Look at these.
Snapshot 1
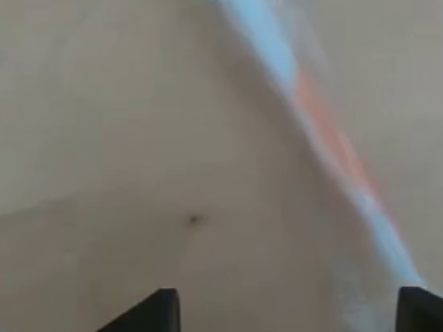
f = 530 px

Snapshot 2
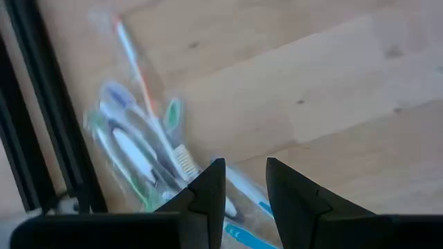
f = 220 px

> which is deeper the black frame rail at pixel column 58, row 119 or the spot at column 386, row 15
The black frame rail at pixel column 58, row 119
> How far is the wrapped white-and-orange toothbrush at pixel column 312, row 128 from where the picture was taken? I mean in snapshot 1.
12.5 cm
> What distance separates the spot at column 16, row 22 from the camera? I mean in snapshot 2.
23.5 cm
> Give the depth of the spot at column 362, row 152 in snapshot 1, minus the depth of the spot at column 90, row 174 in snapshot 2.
-11.0 cm
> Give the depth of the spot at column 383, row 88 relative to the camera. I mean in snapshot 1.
12.8 cm
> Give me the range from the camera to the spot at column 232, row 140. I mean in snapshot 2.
22.2 cm
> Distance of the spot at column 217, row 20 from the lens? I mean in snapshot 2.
21.9 cm
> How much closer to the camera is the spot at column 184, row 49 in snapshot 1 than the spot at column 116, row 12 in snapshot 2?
11.5 cm
